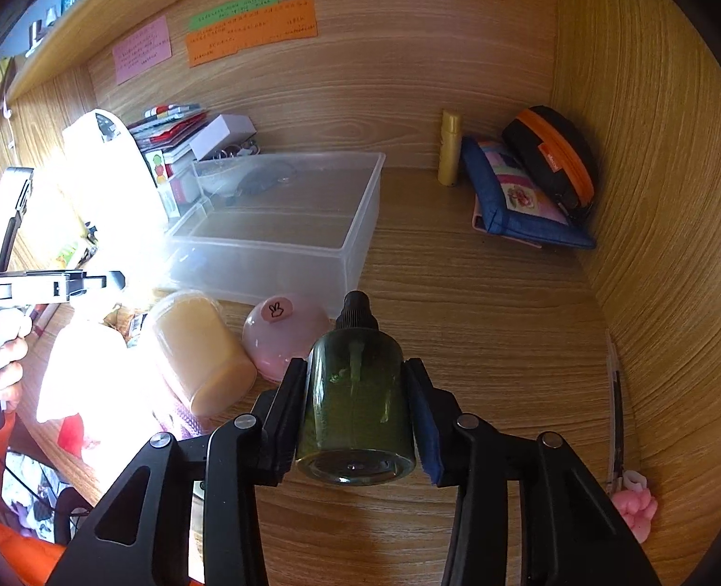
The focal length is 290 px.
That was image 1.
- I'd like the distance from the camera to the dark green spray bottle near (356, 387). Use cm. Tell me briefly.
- Around 9 cm.
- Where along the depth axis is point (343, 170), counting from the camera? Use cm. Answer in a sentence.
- That's 29 cm.
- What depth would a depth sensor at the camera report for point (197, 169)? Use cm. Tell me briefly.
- 31 cm.
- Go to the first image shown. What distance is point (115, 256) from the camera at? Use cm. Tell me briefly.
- Roughly 31 cm.
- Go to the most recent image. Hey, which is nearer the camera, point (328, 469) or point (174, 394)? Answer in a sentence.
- Point (328, 469) is closest.
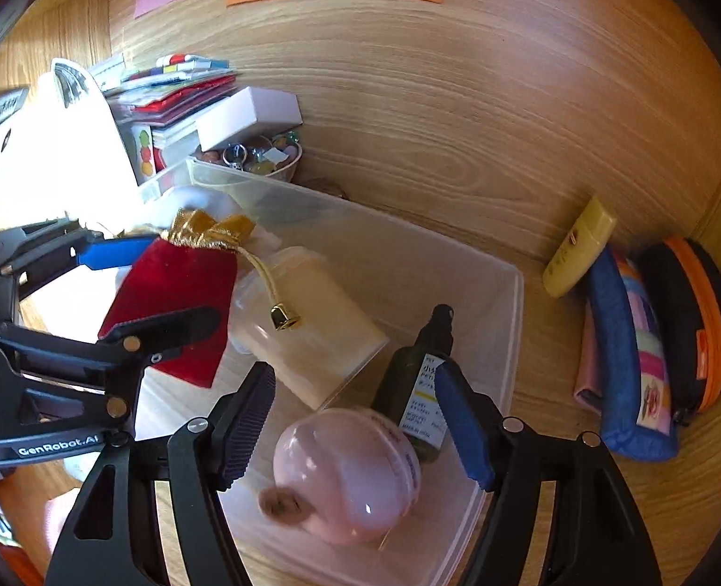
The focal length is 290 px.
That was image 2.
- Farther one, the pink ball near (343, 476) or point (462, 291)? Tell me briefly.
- Point (462, 291), I'd say.
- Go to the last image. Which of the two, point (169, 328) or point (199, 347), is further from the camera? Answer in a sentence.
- It would be point (199, 347).
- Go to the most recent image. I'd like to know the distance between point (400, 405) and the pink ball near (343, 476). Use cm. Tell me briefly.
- About 5 cm apart.
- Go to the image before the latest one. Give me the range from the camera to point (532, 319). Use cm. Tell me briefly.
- Close to 21 cm.
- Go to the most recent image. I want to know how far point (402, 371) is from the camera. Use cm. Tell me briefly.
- Around 13 cm.
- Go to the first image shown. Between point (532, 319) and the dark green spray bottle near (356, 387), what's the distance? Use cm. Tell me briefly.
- roughly 19 cm
